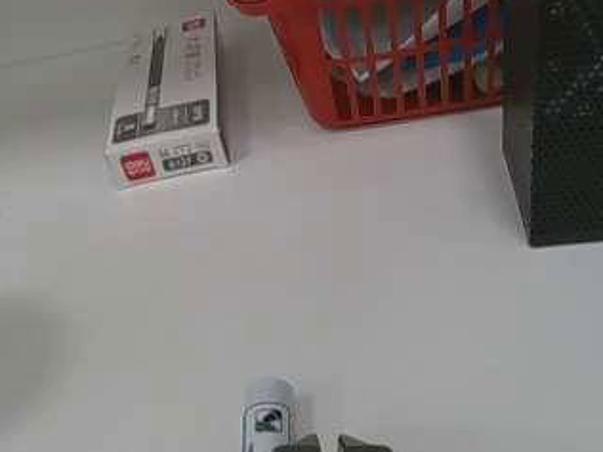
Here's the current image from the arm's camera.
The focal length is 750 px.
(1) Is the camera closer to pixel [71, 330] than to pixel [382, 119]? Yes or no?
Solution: yes
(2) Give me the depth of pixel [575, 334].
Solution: In camera coordinates, pixel [575, 334] has a depth of 253mm.
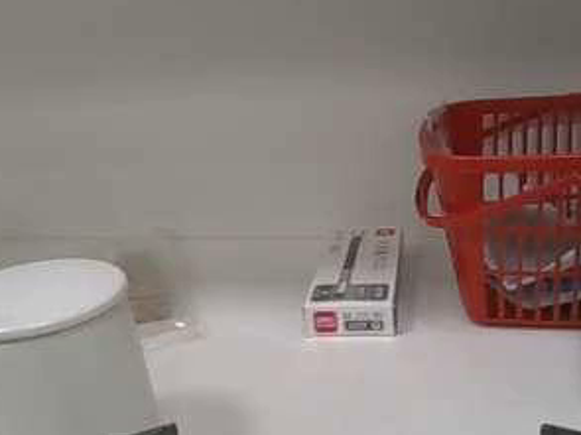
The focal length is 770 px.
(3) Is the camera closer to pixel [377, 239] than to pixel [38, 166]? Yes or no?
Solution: yes
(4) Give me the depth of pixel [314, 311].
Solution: In camera coordinates, pixel [314, 311] has a depth of 487mm.
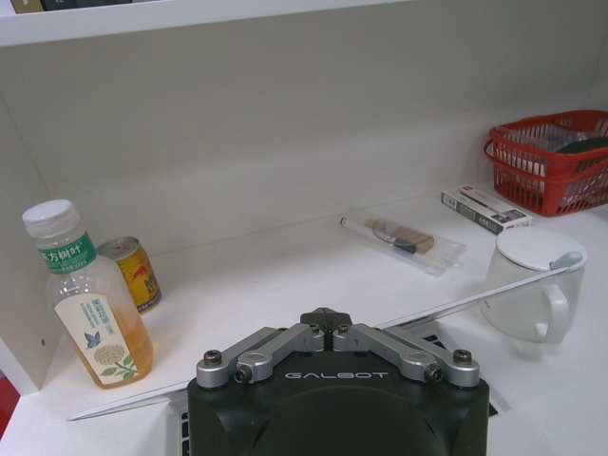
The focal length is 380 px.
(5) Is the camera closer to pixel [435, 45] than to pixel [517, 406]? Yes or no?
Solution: no
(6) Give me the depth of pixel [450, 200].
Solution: In camera coordinates, pixel [450, 200] has a depth of 660mm.
